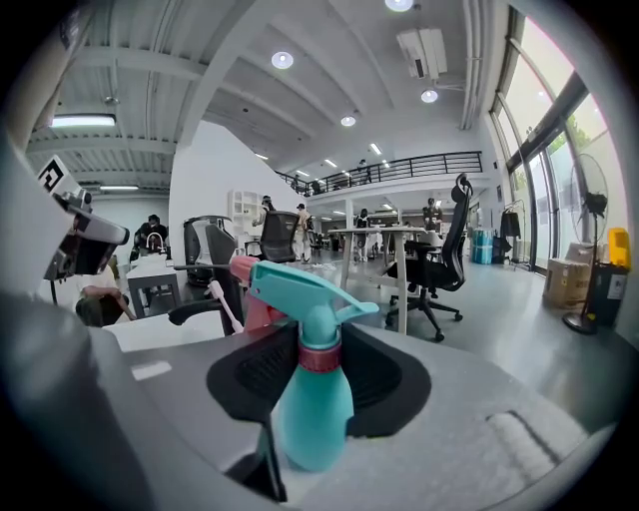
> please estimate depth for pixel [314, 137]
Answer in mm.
6234 mm
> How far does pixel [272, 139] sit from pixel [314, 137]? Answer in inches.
78.8 in
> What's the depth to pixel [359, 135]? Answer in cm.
549.0 cm
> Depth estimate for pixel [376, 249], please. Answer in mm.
4154 mm
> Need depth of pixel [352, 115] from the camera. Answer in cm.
469.0 cm
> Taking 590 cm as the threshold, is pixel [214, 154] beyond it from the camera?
no
